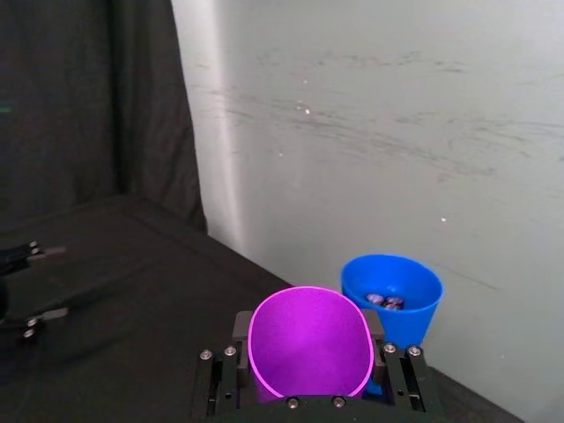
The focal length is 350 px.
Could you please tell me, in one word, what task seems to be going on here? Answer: Pouring
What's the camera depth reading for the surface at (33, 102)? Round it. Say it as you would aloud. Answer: sixty-five centimetres
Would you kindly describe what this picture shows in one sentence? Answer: A black gripper holds a purple cup in front of a blue cup with some small dark items inside, on a black-covered surface beside a scuffed grey panel, with part of another gripper visible at the left.
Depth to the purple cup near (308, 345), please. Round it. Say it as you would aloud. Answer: seventeen centimetres
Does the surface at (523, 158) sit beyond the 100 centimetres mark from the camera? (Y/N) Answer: N
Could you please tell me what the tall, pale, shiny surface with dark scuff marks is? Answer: A grey wall or panel
